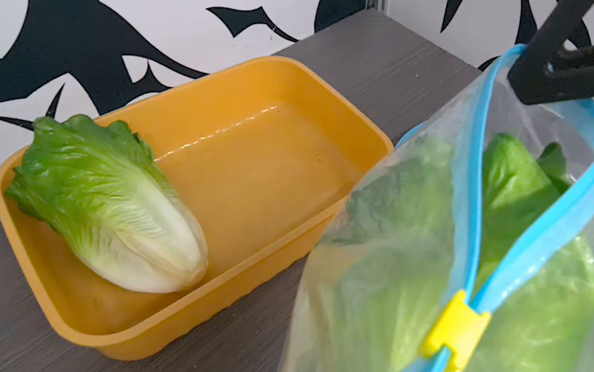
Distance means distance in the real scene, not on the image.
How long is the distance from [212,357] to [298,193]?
0.200 meters

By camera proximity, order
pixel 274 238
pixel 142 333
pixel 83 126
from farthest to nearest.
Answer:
1. pixel 274 238
2. pixel 83 126
3. pixel 142 333

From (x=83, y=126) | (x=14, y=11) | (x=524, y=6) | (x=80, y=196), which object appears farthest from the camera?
(x=524, y=6)

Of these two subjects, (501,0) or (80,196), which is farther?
(501,0)

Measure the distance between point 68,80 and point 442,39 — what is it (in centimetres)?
59.5

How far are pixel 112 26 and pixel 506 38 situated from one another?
574 millimetres

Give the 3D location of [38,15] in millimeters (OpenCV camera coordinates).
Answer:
(-265, -162, 516)

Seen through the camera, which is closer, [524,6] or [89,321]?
[89,321]

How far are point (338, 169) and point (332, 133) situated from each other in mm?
43

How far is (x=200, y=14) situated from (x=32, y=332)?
42.3 centimetres

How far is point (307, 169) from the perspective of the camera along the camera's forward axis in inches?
20.95

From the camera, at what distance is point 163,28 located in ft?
2.001

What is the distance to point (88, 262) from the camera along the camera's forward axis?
40.0 centimetres

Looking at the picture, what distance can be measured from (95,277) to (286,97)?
12.00 inches

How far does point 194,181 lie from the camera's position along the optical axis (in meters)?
0.522

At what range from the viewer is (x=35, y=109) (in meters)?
0.551

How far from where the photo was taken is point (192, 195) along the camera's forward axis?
1.670ft

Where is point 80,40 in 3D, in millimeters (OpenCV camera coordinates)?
(-242, -150, 552)

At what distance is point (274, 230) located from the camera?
0.476m

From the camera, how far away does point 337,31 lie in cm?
76.6

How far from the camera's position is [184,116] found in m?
0.542

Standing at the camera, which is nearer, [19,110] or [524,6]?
[19,110]

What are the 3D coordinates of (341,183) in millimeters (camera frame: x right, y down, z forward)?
(58, -1, 517)
